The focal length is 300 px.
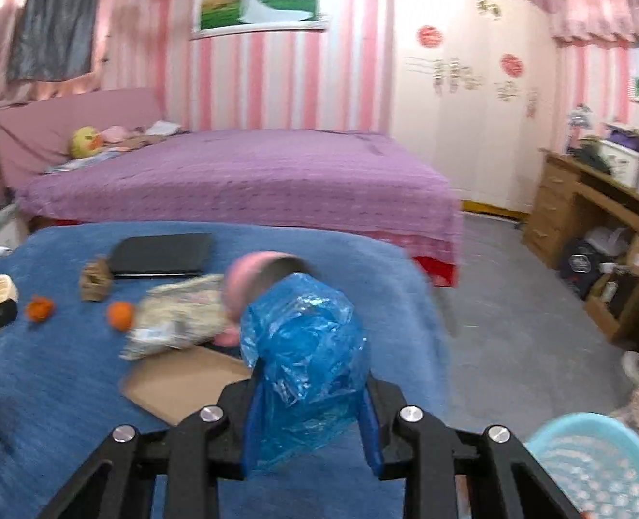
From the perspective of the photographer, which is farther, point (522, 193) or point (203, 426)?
point (522, 193)

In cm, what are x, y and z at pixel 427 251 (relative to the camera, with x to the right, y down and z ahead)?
(37.2, -3.1, 98.6)

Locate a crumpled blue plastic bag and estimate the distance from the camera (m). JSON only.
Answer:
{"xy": [304, 365], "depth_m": 0.090}

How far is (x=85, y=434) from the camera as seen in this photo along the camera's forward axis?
0.146 m

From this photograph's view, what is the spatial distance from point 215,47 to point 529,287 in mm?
3205

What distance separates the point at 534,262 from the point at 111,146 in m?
2.990

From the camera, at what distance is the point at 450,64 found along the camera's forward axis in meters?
1.769

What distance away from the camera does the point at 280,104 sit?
2548 mm

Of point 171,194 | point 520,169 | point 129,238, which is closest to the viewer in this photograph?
point 129,238

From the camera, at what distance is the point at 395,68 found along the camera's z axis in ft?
6.015

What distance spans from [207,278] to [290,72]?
2730 millimetres

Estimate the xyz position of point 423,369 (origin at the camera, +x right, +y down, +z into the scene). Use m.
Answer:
(0.095, 0.099, 0.247)

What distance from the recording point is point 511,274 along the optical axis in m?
1.426

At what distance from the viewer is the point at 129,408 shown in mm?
179

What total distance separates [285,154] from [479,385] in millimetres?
1124

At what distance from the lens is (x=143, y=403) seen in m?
0.184

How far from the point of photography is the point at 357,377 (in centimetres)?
9.4

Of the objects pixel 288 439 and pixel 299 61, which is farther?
pixel 299 61

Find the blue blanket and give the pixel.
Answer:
(43,398)
